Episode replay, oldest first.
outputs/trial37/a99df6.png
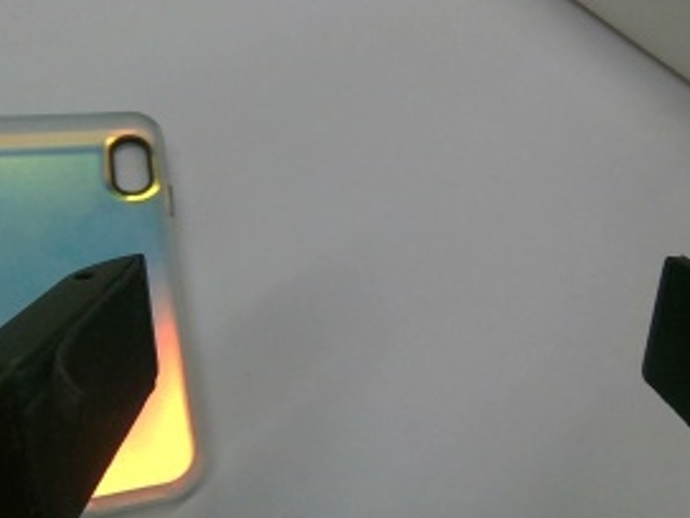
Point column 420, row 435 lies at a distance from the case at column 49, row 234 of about one hundred fifty millimetres.
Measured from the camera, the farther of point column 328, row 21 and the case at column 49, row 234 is point column 328, row 21.
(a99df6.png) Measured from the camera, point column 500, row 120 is two hundred ninety-two millimetres away.
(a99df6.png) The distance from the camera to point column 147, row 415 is one hundred seventy-one millimetres.
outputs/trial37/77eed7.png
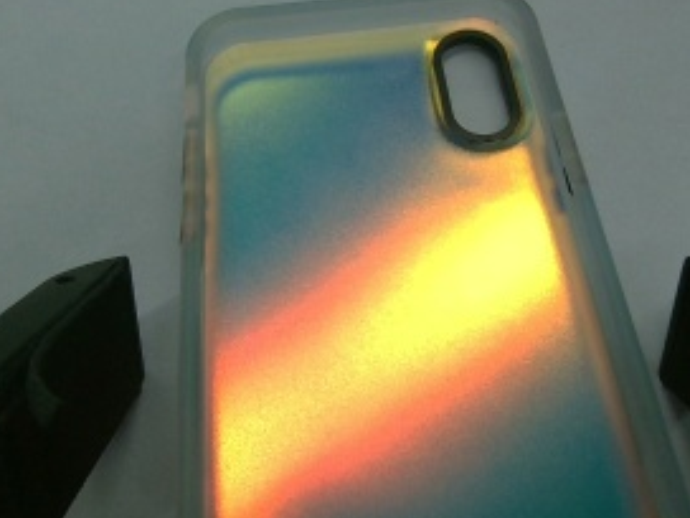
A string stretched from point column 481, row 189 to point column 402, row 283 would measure twenty-six millimetres.
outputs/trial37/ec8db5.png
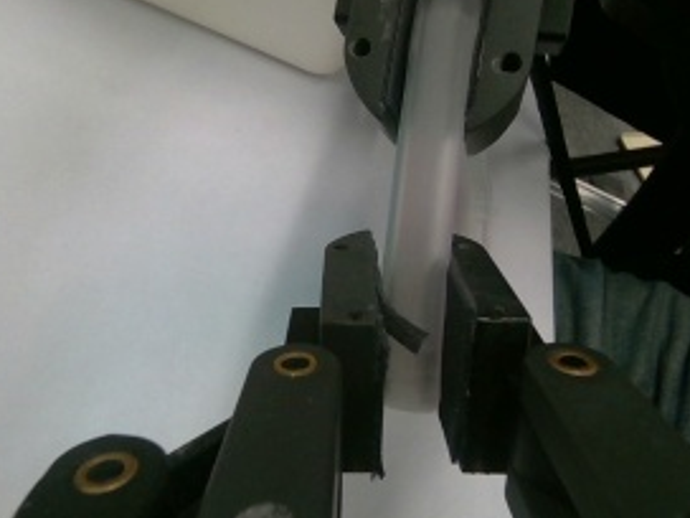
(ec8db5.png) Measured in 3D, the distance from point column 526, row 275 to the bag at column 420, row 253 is two hundred fifteen millimetres.
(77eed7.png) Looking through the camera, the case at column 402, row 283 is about one hundred four millimetres away.
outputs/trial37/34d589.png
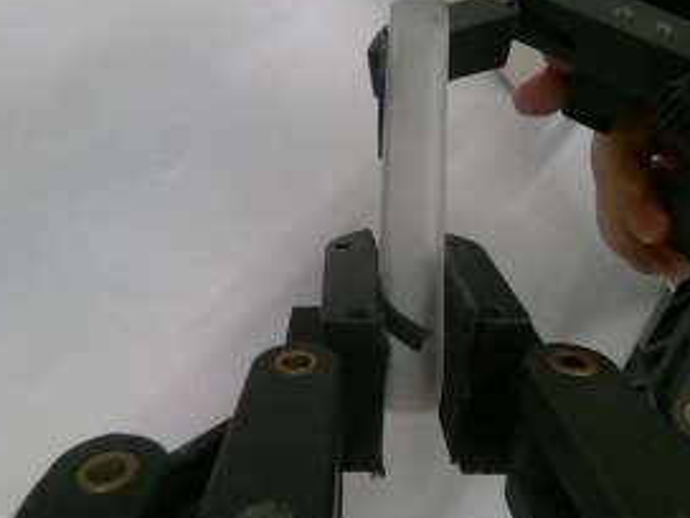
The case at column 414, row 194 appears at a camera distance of one hundred three millimetres.
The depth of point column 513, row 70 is three hundred four millimetres.
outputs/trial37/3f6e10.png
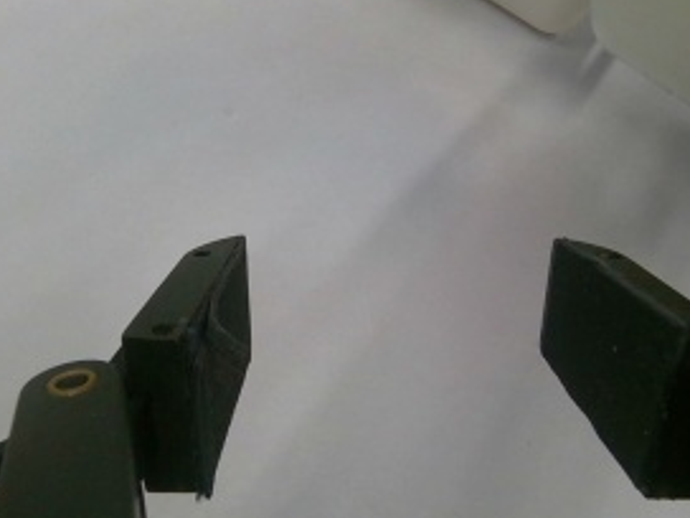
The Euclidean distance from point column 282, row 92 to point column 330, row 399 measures one hundred forty-seven millimetres.
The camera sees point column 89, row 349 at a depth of one hundred eighty-one millimetres.
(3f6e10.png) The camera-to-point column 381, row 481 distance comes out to one hundred eighty-three millimetres.
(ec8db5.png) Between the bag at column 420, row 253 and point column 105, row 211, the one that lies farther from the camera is point column 105, row 211.
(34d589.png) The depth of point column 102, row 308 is two hundred eight millimetres.
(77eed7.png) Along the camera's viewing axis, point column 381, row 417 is ninety-three millimetres out.
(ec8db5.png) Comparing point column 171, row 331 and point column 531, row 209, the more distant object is point column 531, row 209.
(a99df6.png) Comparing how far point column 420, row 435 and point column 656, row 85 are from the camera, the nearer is point column 420, row 435.
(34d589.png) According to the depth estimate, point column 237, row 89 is two hundred forty-eight millimetres from the camera.
